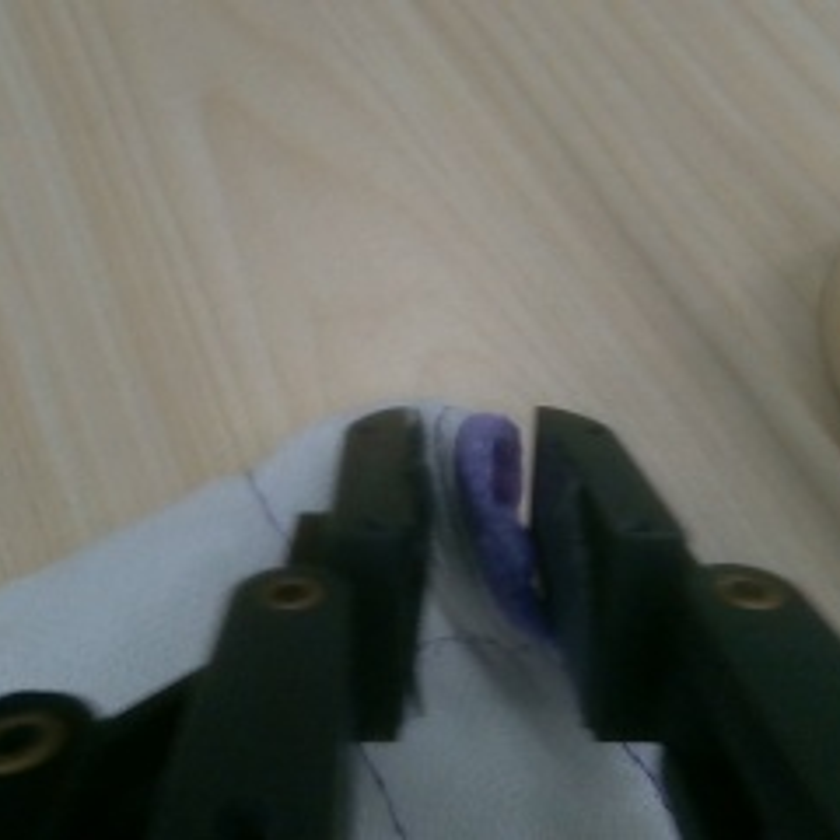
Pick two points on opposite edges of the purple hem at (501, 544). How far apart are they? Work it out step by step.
Physical span: about 2.6 cm
Endpoints: (480, 413), (513, 616)
Span in the image = sqrt((513 - 480)^2 + (616 - 413)^2) = 206 px
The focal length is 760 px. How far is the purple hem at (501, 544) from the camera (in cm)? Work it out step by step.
Distance from the camera = focal length * physical span / span in the image = 760 * 2.6 / 206 = 9.6 cm
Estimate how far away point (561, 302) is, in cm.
13.7
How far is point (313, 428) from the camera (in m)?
0.13
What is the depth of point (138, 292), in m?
0.14
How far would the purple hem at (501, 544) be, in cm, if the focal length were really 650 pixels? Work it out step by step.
Distance from the camera = focal length * physical span / span in the image = 650 * 2.6 / 206 = 8.2 cm
